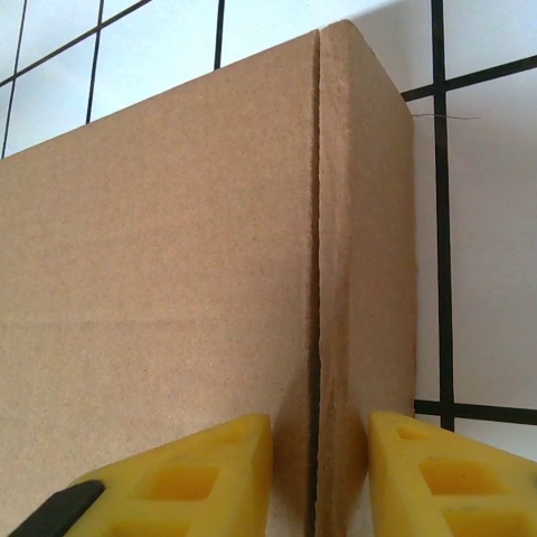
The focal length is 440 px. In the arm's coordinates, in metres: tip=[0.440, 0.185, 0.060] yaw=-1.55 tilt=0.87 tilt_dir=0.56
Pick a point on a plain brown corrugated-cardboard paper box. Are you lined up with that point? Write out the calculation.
Plain brown corrugated-cardboard paper box: at (189, 263)
Going straight down, the gripper lands at: (319, 436)
Error right in the image ≈ -0.038 m
Error up in the image ≈ 0.044 m
Image right, in the arm's axes = (cos(yaw), sin(yaw)) = (cos(-1.55), sin(-1.55)) = (0.021, -1.000)
Image up, in the arm's axes = (-sin(yaw), cos(yaw)) = (1.000, 0.021)
Move = error right × image right + error up × image up = -0.038 × (0.021, -1.000) + 0.044 × (1.000, 0.021) = (0.043, 0.039) m
Goal = tip + move = (0.440, 0.185) + (0.043, 0.039) = (0.483, 0.224) m
Distance to move = √(0.043² + 0.039²) = 0.058 m
Lined up (within 0.02 m)? 0.058 ≥ 0.02, so no
